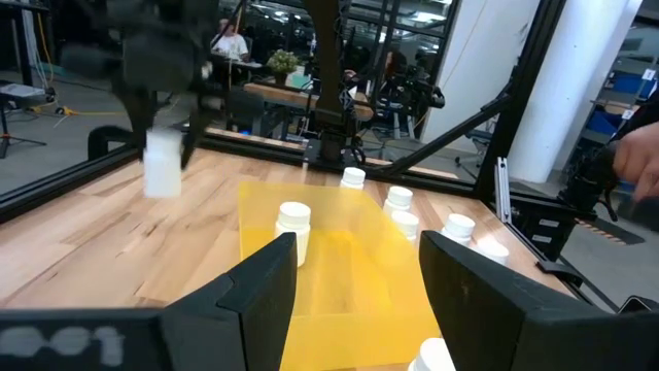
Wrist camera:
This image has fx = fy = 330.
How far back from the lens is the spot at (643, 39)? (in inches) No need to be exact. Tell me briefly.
From where the picture was taken, the spot at (643, 39) is about 145 in away.
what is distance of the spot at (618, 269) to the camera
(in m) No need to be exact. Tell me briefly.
The spot at (618, 269) has a depth from the camera of 2.39 m.
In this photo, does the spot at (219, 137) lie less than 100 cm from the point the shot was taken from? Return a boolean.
true
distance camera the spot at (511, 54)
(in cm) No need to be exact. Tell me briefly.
The spot at (511, 54) lies at roughly 374 cm from the camera.
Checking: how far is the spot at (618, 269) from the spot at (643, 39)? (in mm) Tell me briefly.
The straight-line distance between the spot at (618, 269) and the spot at (643, 39) is 2930 mm.
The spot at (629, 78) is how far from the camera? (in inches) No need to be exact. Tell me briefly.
In this image, the depth of the spot at (629, 78) is roughly 147 in.
